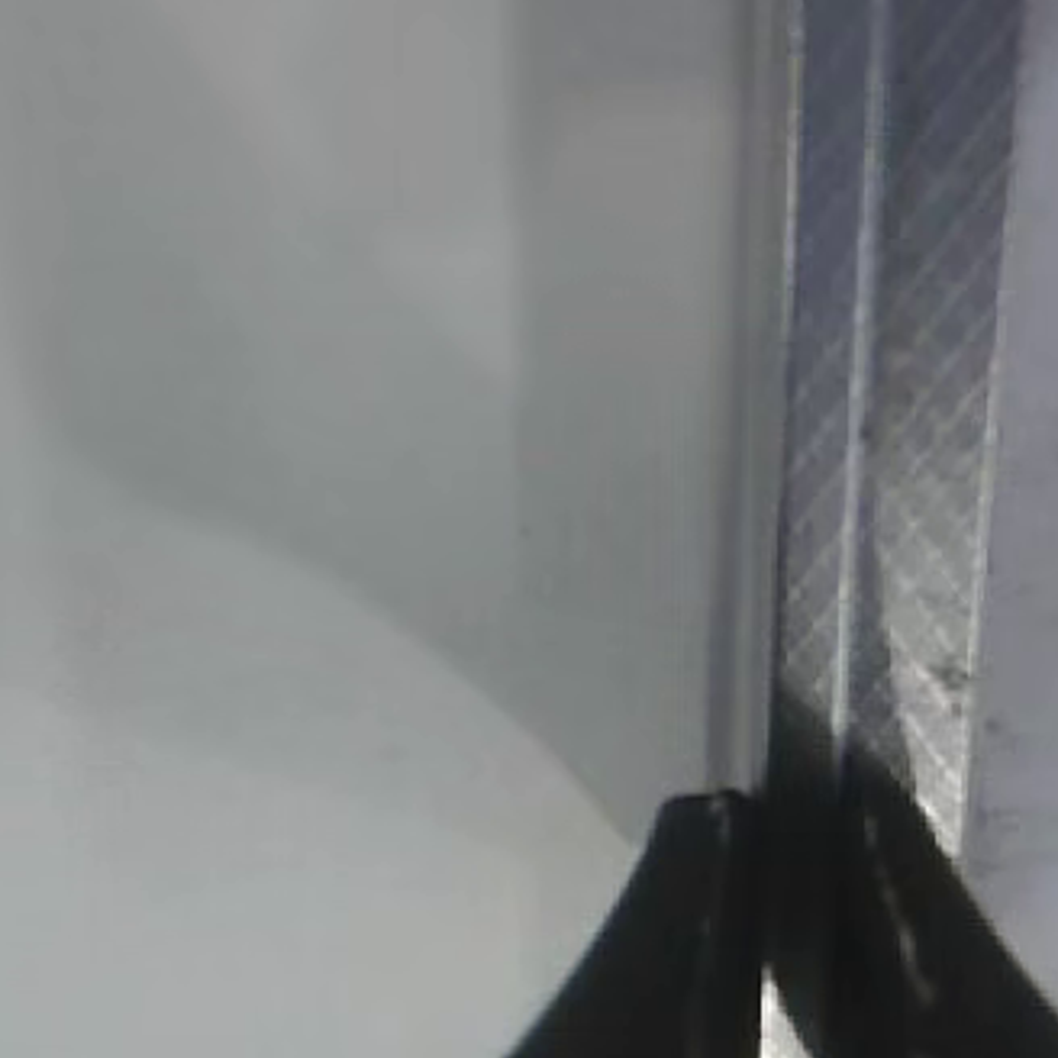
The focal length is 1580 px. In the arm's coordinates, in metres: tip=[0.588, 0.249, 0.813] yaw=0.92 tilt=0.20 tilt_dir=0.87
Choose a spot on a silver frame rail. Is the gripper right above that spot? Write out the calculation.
Silver frame rail: pixel (898, 288)
Spot straight below the gripper: (769, 881)
Error right in the image ≈ 0.009 m
Error up in the image ≈ 0.049 m
Image right, in the arm's axes = (cos(yaw), sin(yaw)) = (cos(0.92), sin(0.92)) = (0.606, 0.796)
Image up, in the arm's axes = (-sin(yaw), cos(yaw)) = (-0.796, 0.606)
Move = error right * image right + error up * image up = 0.009 * (0.606, 0.796) + 0.049 * (-0.796, 0.606) = (-0.034, 0.037) m
New position = tip + move = (0.588, 0.249) + (-0.034, 0.037) = (0.554, 0.286) m
Distance to move = sqrt((-0.034)^2 + 0.037^2) = 0.050 m
Lined up (within 0.02 m)? 0.050 >= 0.02, so no
